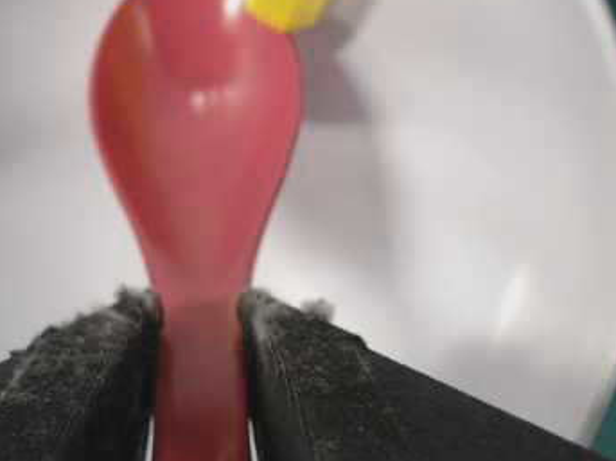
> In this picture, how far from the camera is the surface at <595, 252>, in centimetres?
18.9 cm
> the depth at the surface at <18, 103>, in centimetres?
23.4 cm
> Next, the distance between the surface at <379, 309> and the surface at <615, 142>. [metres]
0.065 m
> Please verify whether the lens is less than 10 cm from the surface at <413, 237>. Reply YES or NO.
NO
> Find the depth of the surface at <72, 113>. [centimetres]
23.7 cm
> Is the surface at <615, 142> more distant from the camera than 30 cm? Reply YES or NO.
NO
